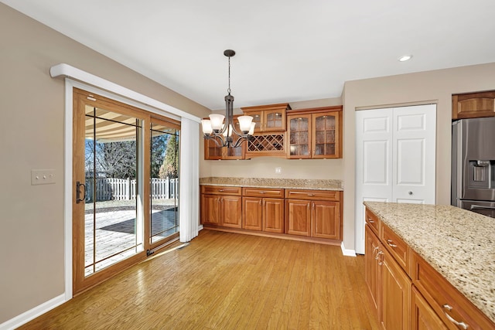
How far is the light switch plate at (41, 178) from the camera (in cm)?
182.7
